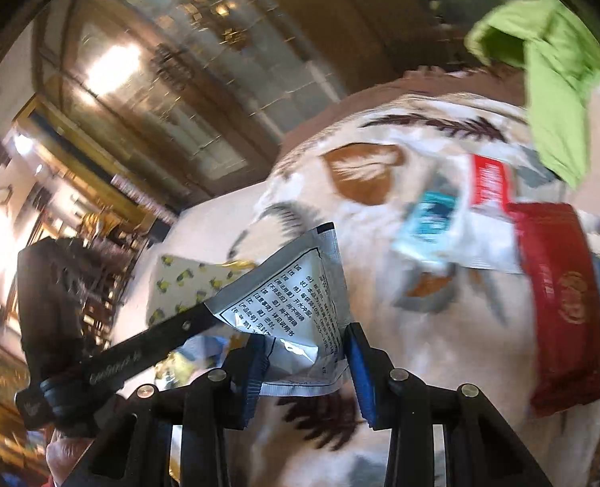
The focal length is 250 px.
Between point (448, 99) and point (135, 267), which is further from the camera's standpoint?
point (135, 267)

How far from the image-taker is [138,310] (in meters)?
1.88

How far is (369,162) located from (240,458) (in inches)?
15.43

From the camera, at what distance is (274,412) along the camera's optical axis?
0.20 meters

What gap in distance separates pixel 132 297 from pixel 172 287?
274.6cm

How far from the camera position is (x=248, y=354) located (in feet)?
0.28

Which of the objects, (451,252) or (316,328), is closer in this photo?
(316,328)

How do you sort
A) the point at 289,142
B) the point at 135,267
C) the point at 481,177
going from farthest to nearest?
the point at 135,267, the point at 289,142, the point at 481,177

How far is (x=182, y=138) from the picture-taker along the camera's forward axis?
142.1 cm

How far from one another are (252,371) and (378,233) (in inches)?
7.78

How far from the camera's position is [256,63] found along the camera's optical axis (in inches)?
32.49

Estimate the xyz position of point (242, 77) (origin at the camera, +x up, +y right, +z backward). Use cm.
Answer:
(76.0, -26.3, -90.8)

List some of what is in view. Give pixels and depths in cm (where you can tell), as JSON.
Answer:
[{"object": "crumpled grey-white printed sachet", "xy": [296, 297], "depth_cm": 9.6}, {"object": "blanket", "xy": [439, 350], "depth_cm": 15.5}, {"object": "red-and-white packet", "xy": [488, 182], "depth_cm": 15.7}, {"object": "dark red pouch", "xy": [559, 302]}, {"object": "teal packet", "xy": [431, 217], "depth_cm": 19.7}]

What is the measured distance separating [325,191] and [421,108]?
0.682ft

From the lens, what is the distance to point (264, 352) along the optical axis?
94 mm

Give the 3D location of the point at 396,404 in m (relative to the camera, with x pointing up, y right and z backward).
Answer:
(-0.050, 0.030, -0.061)

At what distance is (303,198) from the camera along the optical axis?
0.35m

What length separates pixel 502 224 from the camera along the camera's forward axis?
14.8 centimetres
